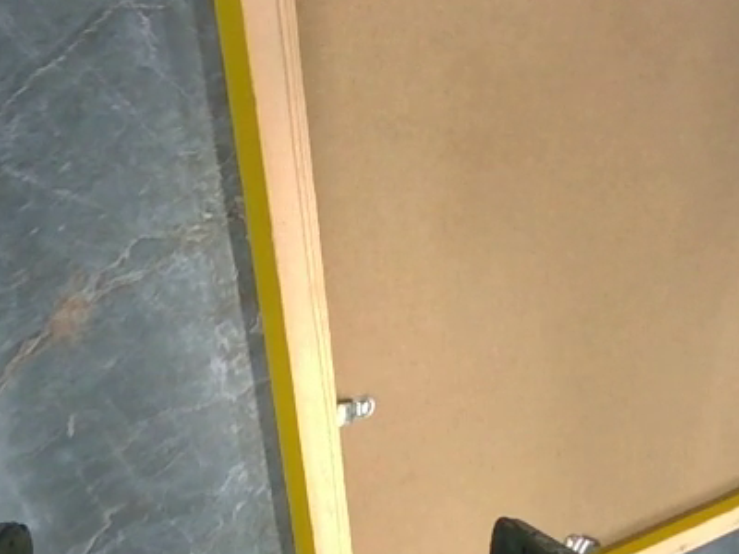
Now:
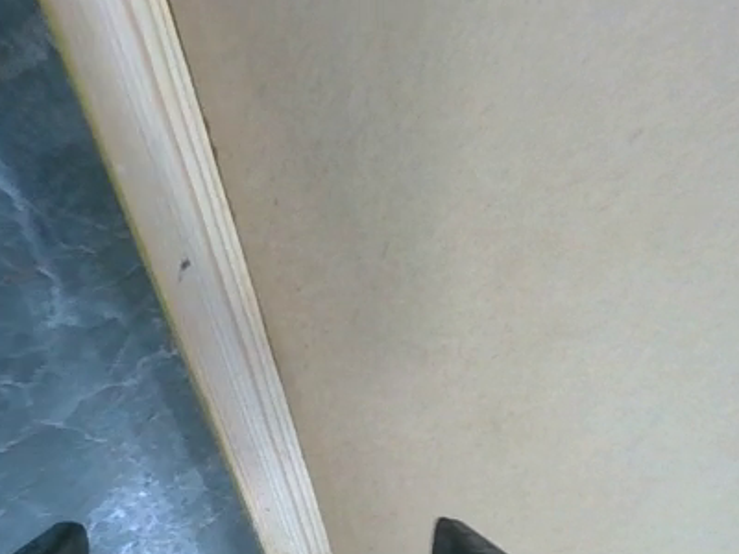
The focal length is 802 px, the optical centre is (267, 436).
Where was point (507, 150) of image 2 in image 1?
[494, 281]
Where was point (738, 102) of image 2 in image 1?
[607, 281]
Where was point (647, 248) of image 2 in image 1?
[562, 357]
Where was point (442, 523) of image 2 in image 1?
on the gripper
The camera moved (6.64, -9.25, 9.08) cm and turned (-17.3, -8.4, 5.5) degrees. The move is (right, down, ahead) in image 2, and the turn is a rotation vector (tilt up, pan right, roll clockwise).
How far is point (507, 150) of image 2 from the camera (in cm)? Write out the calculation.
Match in image 1: (494, 281)
Lens distortion: small
Corrected for the turn = (494, 281) rotated by (17.3, 8.4, -5.5) degrees = (634, -46)
Disparity in y = -46 - 150 = -196 px
Pixels from centre = -46 - 436 = -482 px
Depth = (focal length × move down - pixels from centre × move ahead) / disparity = (802 × (-9.25) - (-482) × 9.08) / (-196) = (-7418.5 - (-4376.56)) / (-196) = -3041.94 / (-196) = 15.5 cm
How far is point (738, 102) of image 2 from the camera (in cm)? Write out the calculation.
Match in image 1: (607, 281)
Lens distortion: small
Corrected for the turn = (607, 281) rotated by (17.3, 8.4, -5.5) degrees = (779, -69)
Disparity in y = -69 - 102 = -171 px
Pixels from centre = -69 - 436 = -505 px
Depth = (focal length × move down - pixels from centre × move ahead) / disparity = (802 × (-9.25) - (-505) × 9.08) / (-171) = (-7418.5 - (-4585.4)) / (-171) = -2833.1 / (-171) = 16.6 cm
